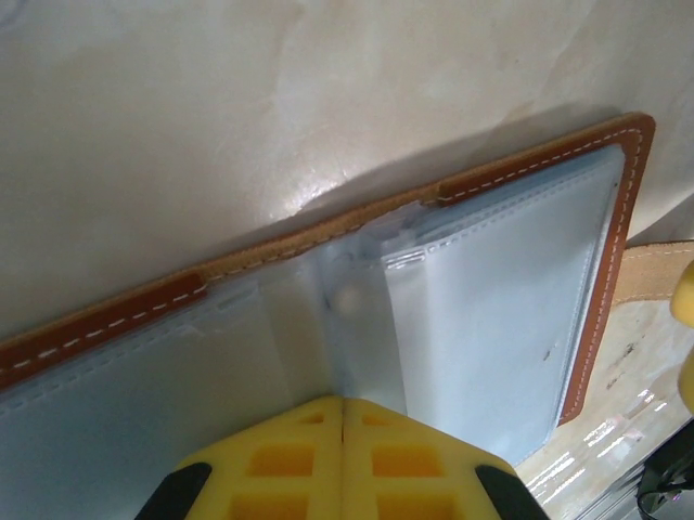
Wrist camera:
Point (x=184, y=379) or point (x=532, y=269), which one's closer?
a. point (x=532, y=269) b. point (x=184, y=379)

b.

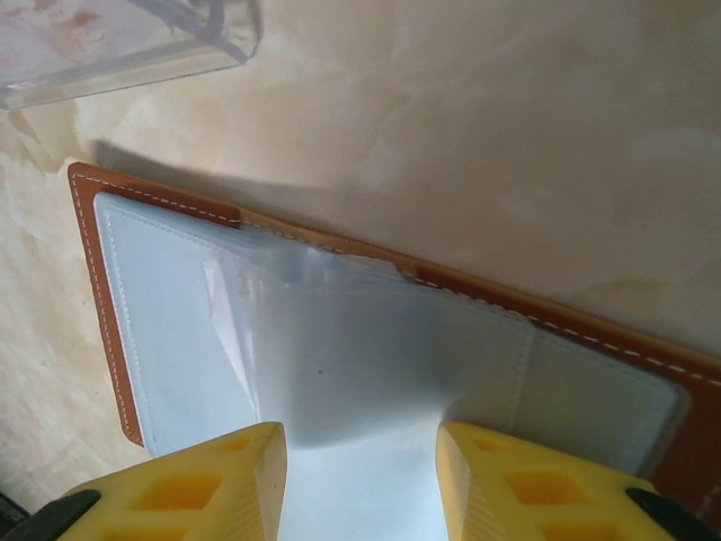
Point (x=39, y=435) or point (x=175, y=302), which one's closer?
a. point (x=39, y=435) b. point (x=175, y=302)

b.

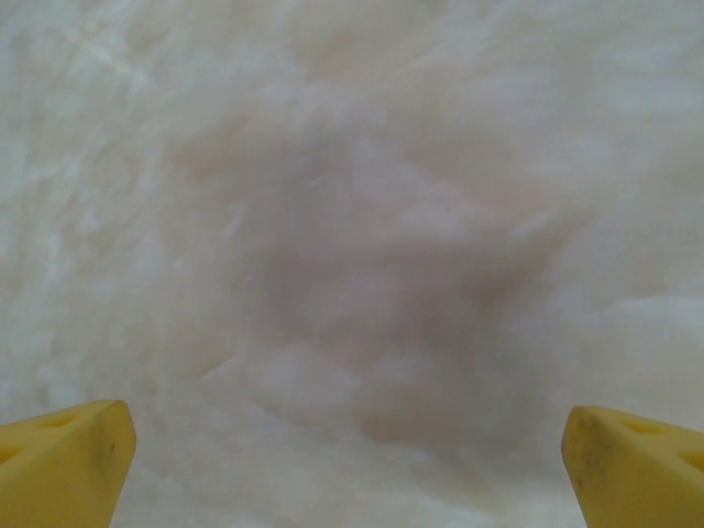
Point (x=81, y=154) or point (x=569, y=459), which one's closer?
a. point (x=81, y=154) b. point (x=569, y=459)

b.

